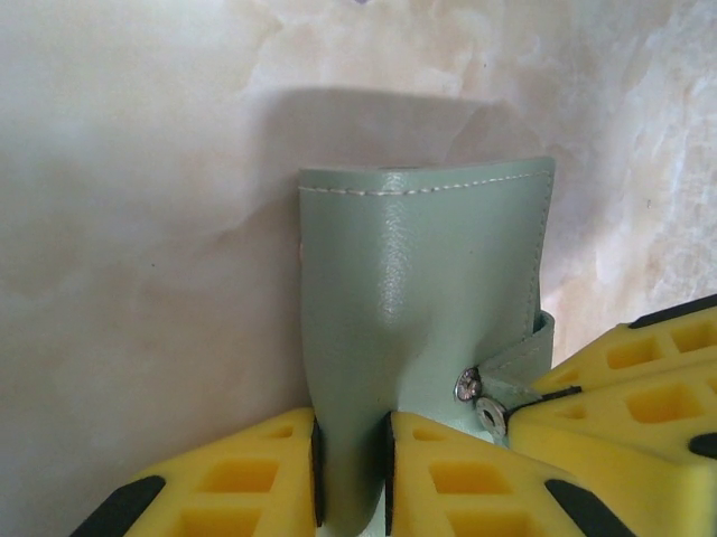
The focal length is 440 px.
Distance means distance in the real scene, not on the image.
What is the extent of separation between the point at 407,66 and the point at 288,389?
0.07 m

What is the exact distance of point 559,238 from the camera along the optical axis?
0.15 meters

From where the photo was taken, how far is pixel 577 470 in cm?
8.3

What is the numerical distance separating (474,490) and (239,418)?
0.146 ft

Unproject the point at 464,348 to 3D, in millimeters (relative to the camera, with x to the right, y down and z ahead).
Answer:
(26, 17, 100)

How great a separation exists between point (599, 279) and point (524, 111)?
9.1 centimetres

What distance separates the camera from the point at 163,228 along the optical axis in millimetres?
70

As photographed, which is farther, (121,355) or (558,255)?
(558,255)

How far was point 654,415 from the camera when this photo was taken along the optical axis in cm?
8.3

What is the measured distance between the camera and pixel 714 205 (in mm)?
274

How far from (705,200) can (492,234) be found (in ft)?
0.80

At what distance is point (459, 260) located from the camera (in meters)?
0.09

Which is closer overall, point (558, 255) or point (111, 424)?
point (111, 424)

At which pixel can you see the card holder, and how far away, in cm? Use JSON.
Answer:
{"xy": [426, 303], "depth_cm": 8.6}

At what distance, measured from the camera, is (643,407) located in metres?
0.08

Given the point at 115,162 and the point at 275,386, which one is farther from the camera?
the point at 275,386

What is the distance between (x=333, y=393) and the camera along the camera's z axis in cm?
8.0

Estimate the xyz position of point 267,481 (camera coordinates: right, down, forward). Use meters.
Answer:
(-0.014, 0.034, 0.071)
